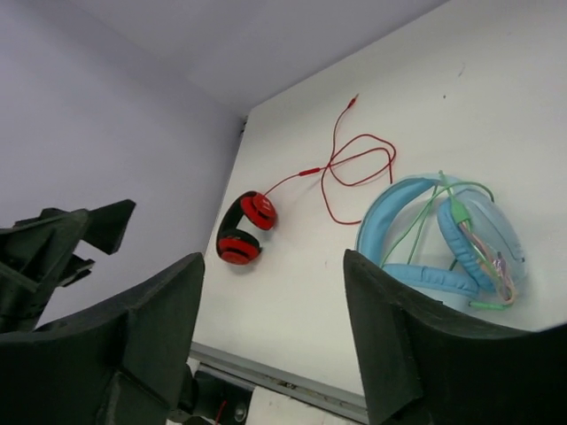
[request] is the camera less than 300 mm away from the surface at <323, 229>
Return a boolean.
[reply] false
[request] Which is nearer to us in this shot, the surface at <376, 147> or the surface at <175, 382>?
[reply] the surface at <175, 382>
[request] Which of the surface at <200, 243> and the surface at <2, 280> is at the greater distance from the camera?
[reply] the surface at <200, 243>
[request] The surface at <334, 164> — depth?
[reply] 704 mm
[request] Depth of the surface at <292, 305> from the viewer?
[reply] 632 mm
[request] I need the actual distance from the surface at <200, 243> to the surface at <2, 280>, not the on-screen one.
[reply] 690 mm
